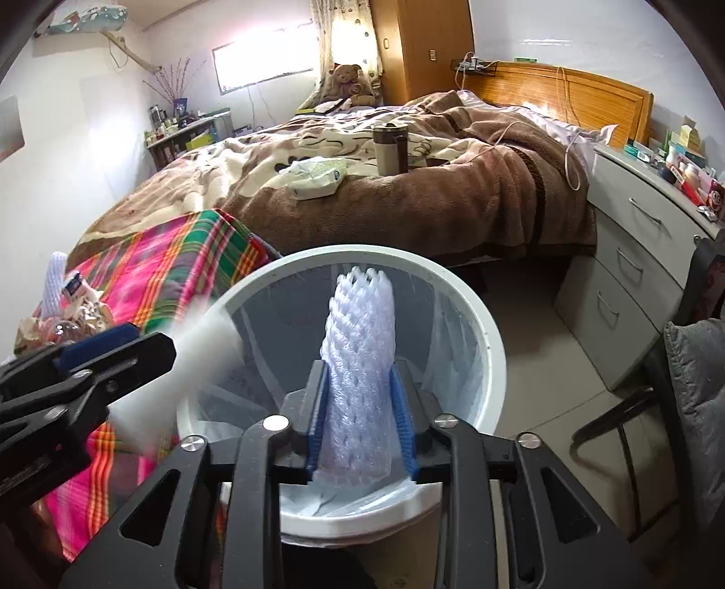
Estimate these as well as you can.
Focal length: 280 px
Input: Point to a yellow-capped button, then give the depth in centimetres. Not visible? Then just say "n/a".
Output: n/a
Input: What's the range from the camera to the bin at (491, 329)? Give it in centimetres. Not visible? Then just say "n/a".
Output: 17.3 cm
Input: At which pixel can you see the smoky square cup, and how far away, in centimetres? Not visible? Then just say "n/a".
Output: n/a
